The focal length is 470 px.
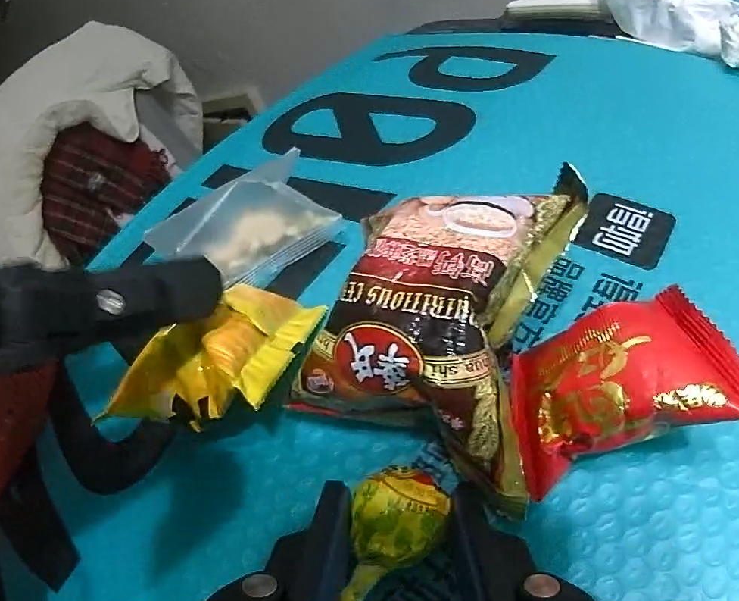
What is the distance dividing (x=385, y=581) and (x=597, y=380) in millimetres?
79

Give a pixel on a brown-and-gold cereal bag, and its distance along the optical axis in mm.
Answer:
(449, 305), 110 mm

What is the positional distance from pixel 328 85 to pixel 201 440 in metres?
0.33

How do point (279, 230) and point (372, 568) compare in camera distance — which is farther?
point (279, 230)

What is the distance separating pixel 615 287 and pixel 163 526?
189mm

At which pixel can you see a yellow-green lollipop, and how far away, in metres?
[400,521], 0.104 metres

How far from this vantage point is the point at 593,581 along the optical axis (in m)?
0.09

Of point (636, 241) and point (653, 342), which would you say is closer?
point (653, 342)

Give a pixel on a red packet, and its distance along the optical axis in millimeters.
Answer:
(623, 388), 93 millimeters

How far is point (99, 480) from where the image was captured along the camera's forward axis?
17.4 cm

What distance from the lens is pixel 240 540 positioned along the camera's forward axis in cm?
13.5

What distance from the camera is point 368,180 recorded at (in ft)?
0.83

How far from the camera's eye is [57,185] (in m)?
0.66

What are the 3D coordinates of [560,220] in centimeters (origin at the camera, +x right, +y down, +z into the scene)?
(5.4, -2.4, 12.5)

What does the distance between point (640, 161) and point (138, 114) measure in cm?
81.1

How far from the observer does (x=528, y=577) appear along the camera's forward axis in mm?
68

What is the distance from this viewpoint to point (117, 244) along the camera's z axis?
1.064 feet

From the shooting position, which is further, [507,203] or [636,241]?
[636,241]

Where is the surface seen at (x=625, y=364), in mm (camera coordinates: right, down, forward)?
(58, 13, 95)

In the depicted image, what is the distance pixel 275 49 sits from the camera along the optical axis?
2.373 feet
